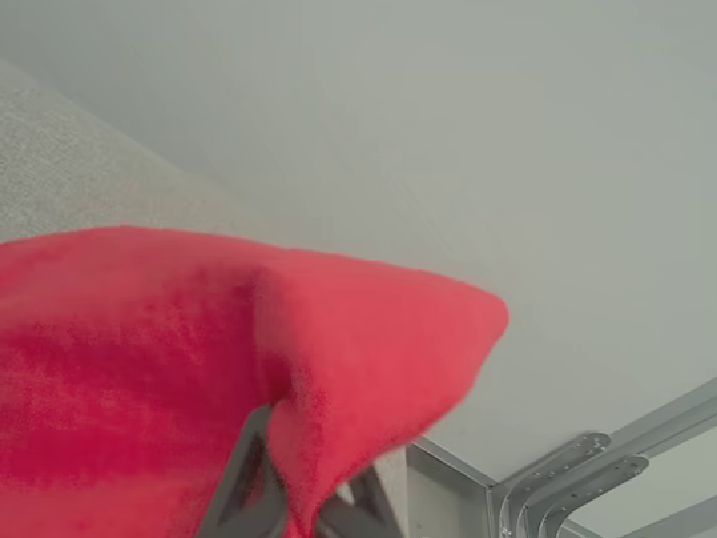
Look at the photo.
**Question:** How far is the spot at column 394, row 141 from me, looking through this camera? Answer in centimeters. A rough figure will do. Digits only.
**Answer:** 65

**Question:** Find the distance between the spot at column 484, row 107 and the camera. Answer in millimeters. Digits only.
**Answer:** 611

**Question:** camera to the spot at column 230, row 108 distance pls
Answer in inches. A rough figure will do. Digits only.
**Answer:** 25

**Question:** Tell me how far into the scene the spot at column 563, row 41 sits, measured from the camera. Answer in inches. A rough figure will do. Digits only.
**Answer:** 23

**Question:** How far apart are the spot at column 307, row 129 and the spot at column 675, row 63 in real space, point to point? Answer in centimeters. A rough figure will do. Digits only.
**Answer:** 32

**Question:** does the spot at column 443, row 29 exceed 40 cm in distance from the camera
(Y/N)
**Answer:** Y

